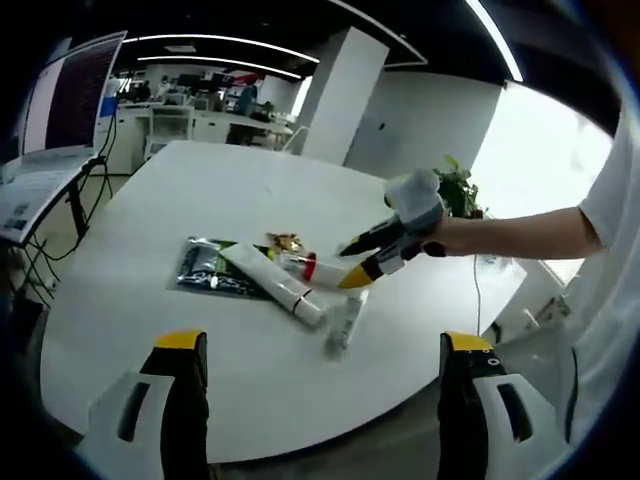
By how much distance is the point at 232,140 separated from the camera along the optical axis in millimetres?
2995

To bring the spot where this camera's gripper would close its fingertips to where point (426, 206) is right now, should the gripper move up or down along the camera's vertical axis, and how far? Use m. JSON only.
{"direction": "up", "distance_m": 0.093}

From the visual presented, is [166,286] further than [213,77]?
No

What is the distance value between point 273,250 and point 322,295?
12.5cm

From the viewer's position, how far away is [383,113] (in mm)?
3066

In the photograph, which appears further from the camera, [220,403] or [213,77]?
[213,77]

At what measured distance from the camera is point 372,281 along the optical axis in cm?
29.2

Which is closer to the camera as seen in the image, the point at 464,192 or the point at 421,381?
the point at 421,381

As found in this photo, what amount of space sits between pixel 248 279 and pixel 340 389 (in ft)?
0.669

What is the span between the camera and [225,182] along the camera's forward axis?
56.2 cm

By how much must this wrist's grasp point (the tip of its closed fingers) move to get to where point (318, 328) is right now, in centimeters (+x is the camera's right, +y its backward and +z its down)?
(-0.5, -15.2, 7.3)

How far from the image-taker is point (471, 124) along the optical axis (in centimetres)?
189.3

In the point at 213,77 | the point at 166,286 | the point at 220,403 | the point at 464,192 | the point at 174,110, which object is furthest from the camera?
the point at 213,77

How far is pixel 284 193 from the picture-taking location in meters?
0.626

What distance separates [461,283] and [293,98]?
627.2 centimetres

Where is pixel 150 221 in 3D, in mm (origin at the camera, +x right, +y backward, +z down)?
(-344, -314, -36)

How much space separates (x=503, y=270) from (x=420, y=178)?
1103 mm

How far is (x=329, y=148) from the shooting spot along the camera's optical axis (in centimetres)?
296.5

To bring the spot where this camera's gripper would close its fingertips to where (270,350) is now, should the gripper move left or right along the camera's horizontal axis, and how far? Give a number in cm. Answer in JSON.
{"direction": "left", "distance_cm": 6.2}

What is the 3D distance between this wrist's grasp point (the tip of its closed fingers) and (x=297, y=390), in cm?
13.8

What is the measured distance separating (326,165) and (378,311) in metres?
1.007

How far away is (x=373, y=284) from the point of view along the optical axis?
1.317 feet

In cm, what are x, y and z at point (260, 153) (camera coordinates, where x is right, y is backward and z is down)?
(-32.3, -97.8, -43.7)

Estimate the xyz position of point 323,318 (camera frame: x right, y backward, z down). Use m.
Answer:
(-0.001, -0.295, 0.115)

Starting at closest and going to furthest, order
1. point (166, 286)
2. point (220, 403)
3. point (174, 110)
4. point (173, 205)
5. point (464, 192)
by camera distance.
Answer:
point (220, 403) → point (166, 286) → point (173, 205) → point (464, 192) → point (174, 110)

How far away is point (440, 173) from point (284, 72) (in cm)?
579.3

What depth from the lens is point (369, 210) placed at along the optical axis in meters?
0.764
